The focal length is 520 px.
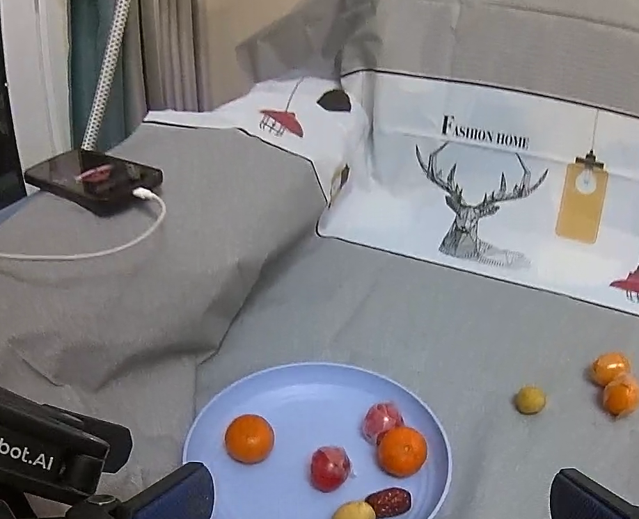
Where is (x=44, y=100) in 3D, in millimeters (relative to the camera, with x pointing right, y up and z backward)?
(-628, 382, -1035)

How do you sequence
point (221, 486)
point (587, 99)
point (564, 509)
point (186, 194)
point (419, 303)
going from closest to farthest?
point (564, 509)
point (221, 486)
point (186, 194)
point (419, 303)
point (587, 99)

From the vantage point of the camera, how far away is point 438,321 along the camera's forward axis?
546mm

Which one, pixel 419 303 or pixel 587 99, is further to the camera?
pixel 587 99

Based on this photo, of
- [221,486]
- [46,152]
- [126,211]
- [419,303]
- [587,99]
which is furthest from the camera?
[46,152]

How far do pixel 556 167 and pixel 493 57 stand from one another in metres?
0.18

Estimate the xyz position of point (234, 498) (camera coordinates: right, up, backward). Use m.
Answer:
(-0.064, -0.168, -0.343)

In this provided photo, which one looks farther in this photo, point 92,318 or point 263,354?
point 263,354

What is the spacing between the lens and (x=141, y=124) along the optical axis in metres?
0.63

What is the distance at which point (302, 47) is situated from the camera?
87.7 centimetres

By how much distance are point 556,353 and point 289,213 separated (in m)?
0.33

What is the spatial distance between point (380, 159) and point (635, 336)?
444 millimetres

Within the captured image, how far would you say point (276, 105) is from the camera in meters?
0.70

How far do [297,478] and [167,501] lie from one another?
0.28 metres

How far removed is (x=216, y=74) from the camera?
116.3 centimetres

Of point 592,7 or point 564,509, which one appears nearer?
point 564,509

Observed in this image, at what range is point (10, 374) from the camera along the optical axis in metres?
0.30

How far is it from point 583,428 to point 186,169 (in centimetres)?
45.9

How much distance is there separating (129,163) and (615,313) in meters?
0.56

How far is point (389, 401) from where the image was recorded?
0.42 metres

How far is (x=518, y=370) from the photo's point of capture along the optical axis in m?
0.47

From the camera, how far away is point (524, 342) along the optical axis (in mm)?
508

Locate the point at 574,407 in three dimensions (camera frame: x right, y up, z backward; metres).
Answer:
(0.232, -0.130, -0.421)
